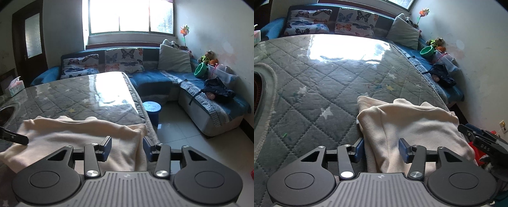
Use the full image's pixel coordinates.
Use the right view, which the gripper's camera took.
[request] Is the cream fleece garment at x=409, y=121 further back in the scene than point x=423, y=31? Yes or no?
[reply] no
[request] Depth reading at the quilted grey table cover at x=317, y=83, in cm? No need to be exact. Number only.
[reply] 21
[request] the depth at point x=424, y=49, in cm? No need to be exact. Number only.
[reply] 171
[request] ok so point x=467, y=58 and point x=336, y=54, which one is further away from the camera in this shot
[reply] point x=467, y=58
